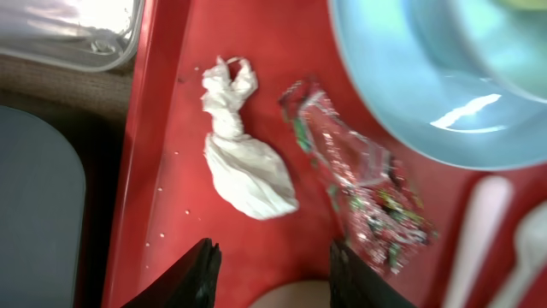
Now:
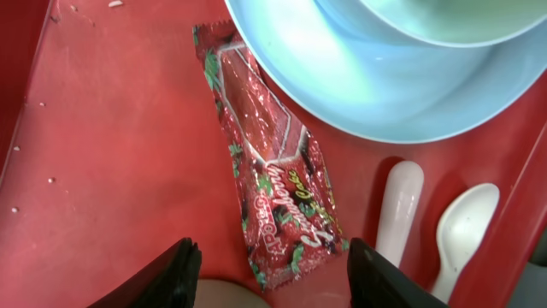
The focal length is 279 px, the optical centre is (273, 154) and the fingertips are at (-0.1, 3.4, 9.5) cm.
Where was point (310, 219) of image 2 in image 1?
[402, 223]
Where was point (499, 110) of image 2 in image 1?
out of view
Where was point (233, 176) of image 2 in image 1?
[329, 196]
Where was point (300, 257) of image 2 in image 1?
[396, 253]
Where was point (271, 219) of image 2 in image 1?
[368, 229]
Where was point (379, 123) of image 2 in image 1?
[462, 148]
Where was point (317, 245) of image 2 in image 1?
[411, 241]
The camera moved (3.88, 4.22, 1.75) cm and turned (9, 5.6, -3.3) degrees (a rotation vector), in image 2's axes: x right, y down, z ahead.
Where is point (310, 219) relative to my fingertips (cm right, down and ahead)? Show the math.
Match in image 1: (402, 223)
Lens distortion: small
Without the rotation = (402, 223) rotated by (-9, -5.6, 3.3) degrees = (371, 275)
Disparity in x = 371 − 310 = 61 px
Pixels from centre = 371 − 273 = 98 px
Depth = (focal length × move right − pixels from centre × move ahead) / disparity = (279 × 3.88 − 98 × 1.75) / 61 = (1082.52 − 171.5) / 61 = 911.02 / 61 = 14.9 cm
Right of the camera = (x − centre x) × depth / focal length = (310 − 273) × 14.9 / 279 = 2.0 cm
Down from the camera = (y − centre y) × depth / focal length = (219 − 154) × 14.9 / 279 = 3.5 cm
Offset = (right, down, depth) − fingertips = (2.0, 3.5, 14.9) − (-0.1, 3.4, 9.5) = (2.1, 0.1, 5.4) cm
Between the fingers? no
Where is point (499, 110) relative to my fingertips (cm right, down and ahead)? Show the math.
Match in image 1: out of view, so can't triangulate
Depth ≈ 14.0 cm
Right of the camera ≈ 11.5 cm
Down from the camera ≈ -2.3 cm
Offset = (right, down, depth) − fingertips = (11.5, -2.3, 14.0) − (-0.1, 3.4, 9.5) = (11.6, -5.7, 4.5) cm
Between the fingers? no
